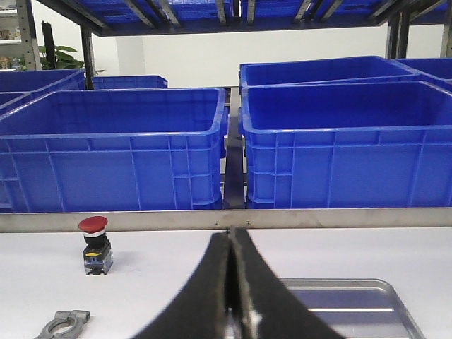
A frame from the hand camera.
Query: What lateral offset separates the tray at (353,304) from the gripper's fingertips, in millimetres? Reply in plain English.
Result: The horizontal offset in the image from the tool tip to the tray at (353,304) is 147 mm to the right.
Query: To have my jaws aim straight at the tray at (353,304), which way in my camera view: up or down? Reply in plain English.
Result: Per the wrist feed, pointing the jaws at the tray at (353,304) needs a move down.
Query: Is the tray at (353,304) still farther away than 100 mm along the line the tool tip is pointing?
Result: yes
